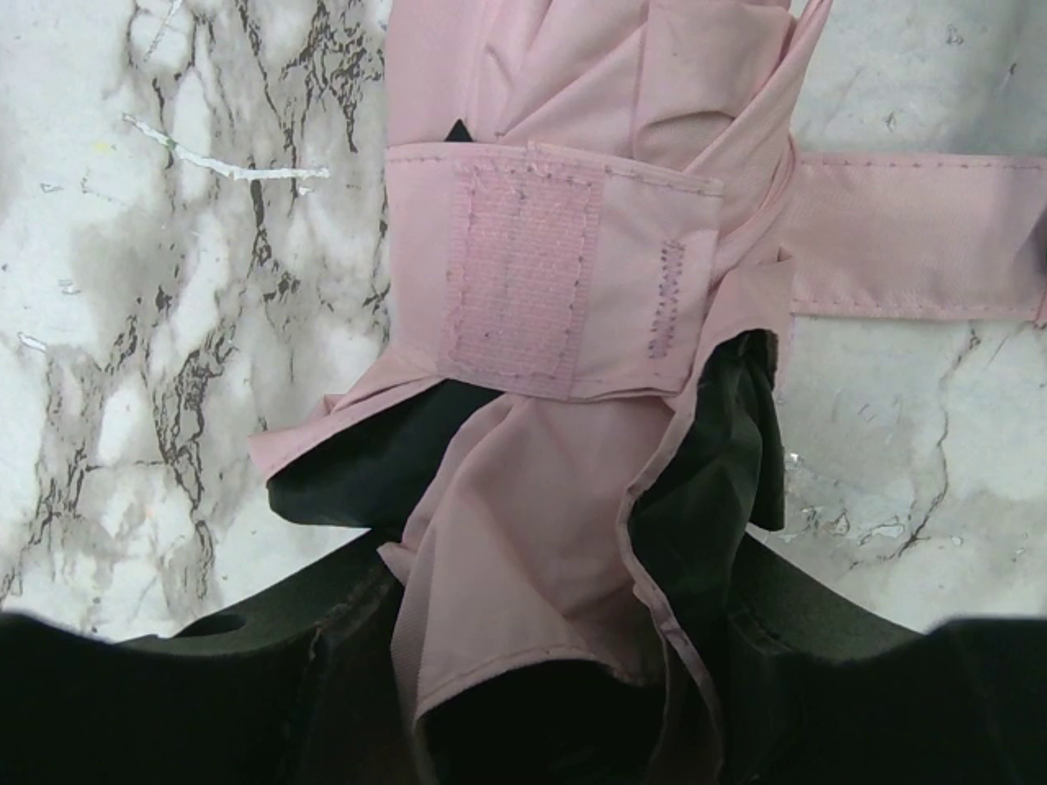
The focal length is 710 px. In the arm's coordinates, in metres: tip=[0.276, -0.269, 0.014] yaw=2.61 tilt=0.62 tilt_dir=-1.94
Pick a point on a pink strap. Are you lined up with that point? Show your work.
Pink strap: pixel (916, 229)
Going straight down, the gripper lands at: (568, 478)
Offset right in the picture ≈ 0.066 m
Offset up in the picture ≈ 0.054 m
Picture right, in the arm's axes = (cos(yaw), sin(yaw)) = (cos(2.61), sin(2.61)) = (-0.862, 0.507)
Picture up, in the arm's axes = (-sin(yaw), cos(yaw)) = (-0.507, -0.862)
Move = offset right × picture right + offset up × picture up = 0.066 × (-0.862, 0.507) + 0.054 × (-0.507, -0.862) = (-0.084, -0.013) m
New position = tip + move = (0.276, -0.269) + (-0.084, -0.013) = (0.192, -0.282) m
Length of the move = √((-0.084)² + (-0.013)²) = 0.085 m
Lined up (within 0.02 m)? 0.085 ≥ 0.02, so no
